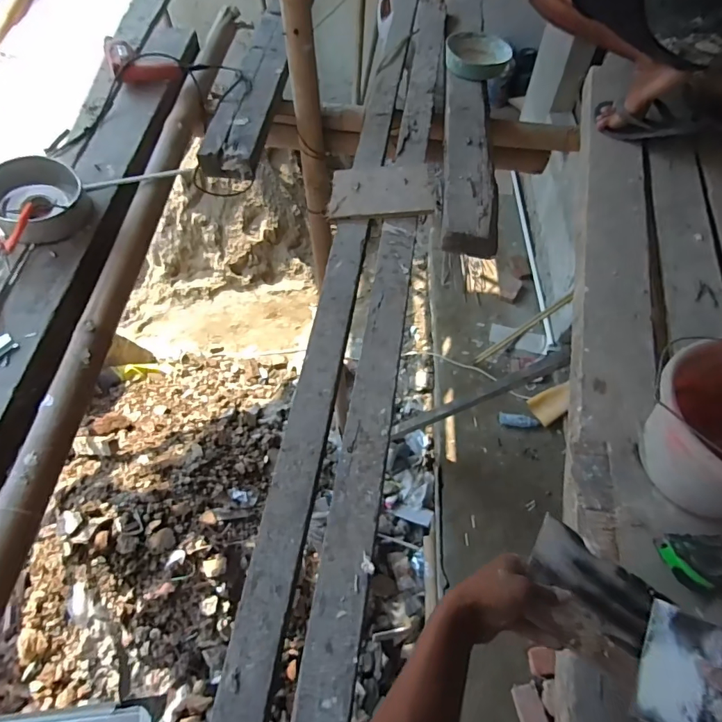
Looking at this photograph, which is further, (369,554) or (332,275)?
(332,275)

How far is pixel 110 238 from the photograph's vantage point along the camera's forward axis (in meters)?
0.943

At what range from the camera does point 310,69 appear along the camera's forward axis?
3.494 ft

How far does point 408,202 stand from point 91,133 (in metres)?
0.840

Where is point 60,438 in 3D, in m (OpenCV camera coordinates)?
(-0.537, 0.139, 0.777)

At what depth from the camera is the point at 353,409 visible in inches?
28.71

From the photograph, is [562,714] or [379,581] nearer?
[562,714]

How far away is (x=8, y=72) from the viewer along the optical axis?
114.5 centimetres

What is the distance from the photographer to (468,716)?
77.20 inches

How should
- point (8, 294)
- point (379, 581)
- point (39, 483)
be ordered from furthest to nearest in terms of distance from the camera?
point (379, 581) → point (8, 294) → point (39, 483)

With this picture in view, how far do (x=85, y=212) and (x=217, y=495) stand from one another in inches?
58.81

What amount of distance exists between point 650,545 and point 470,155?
840mm

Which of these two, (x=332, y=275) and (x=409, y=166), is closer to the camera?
(x=332, y=275)

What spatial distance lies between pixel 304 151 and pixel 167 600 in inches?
71.67

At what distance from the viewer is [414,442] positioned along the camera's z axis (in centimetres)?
291.3

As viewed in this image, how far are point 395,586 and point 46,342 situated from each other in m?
2.103

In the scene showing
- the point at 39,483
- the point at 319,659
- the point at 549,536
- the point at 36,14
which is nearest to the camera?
the point at 549,536

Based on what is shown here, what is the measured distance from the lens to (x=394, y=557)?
2.431 metres

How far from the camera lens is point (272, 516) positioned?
0.645m

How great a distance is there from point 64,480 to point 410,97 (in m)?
2.207

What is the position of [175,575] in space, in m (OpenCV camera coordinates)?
(-0.776, 0.898, 1.820)

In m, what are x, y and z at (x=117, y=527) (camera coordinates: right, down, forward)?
(-0.996, 0.681, 1.776)

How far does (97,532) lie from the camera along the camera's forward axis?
1.738m
